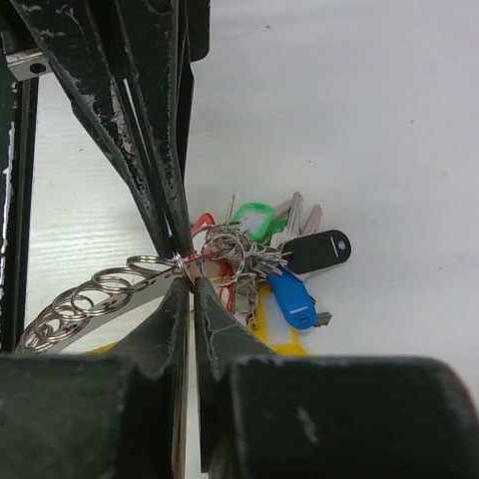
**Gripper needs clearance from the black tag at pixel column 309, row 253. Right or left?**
left

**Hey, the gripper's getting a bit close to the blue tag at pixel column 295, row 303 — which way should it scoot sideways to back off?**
left

